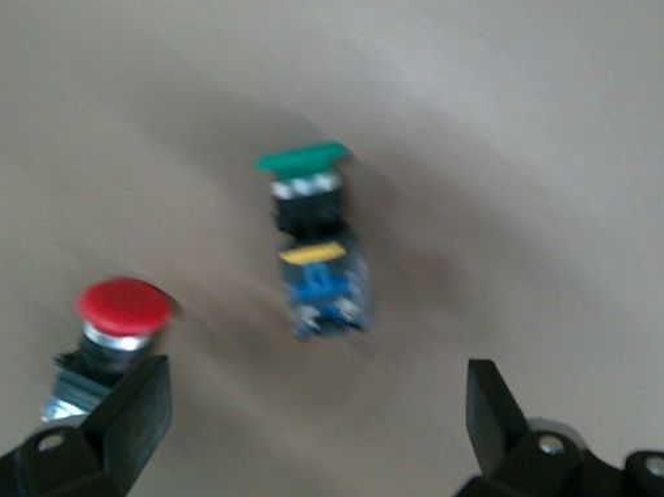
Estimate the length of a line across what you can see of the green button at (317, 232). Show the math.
Actual size ≈ 7.7 cm
Edge pixels: (301, 148), (336, 331)
Size in pixels = √((336 - 301)² + (331 - 148)²) = 186 px
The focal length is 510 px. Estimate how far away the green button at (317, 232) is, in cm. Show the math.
Depth = focal length × actual size / size in pixels = 510 × 7.7 / 186 = 21.1 cm
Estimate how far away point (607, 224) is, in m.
0.225
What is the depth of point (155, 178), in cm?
24.2
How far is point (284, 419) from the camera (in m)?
0.252
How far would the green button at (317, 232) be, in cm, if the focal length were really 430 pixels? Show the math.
Depth = focal length × actual size / size in pixels = 430 × 7.7 / 186 = 17.8 cm
